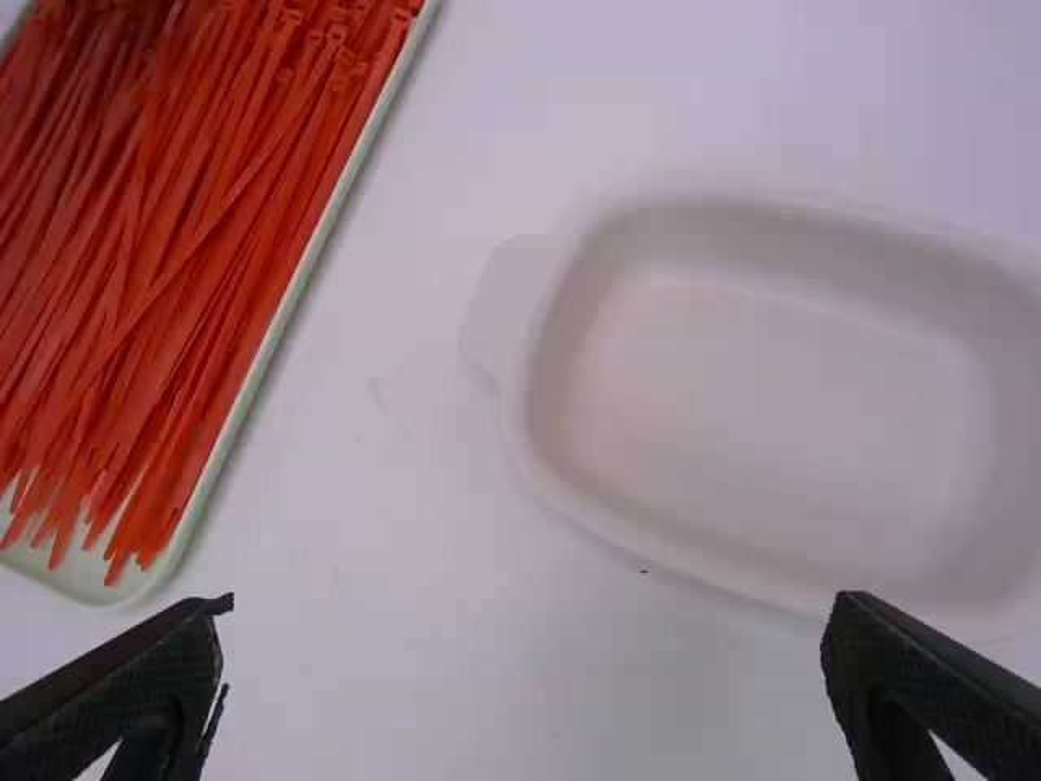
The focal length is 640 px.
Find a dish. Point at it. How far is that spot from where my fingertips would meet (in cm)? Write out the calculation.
Where the fingertips would meet: at (527, 632), depth ≈ 9.5 cm
Dish: at (765, 409), depth ≈ 25.6 cm
Forward = object depth − fingertip depth = 25.6 − 9.5 = 16.1 cm
Right of the fingertips ≈ 9.7 cm
Down from the fingertips ≈ -3.0 cm
Total distance = √(forward² + right² + down²) = √(16.1² + 9.7² + (-3.0)²) = 19.0 cm
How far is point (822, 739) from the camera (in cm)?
22.3
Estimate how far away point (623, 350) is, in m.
0.273
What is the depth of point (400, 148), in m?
0.326
